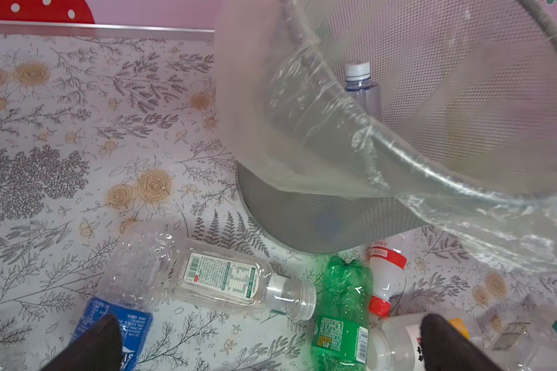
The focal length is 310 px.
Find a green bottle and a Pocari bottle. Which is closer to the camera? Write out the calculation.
Green bottle: at (340, 340), depth ≈ 32.9 cm
Pocari bottle: at (129, 294), depth ≈ 29.3 cm
Compare the depths: 29.3 < 32.9
Closer to the camera: Pocari bottle
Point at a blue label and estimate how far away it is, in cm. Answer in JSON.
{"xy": [136, 321], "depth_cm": 28.4}
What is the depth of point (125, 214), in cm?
37.5
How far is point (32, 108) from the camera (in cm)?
39.6
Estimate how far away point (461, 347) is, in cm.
7.7
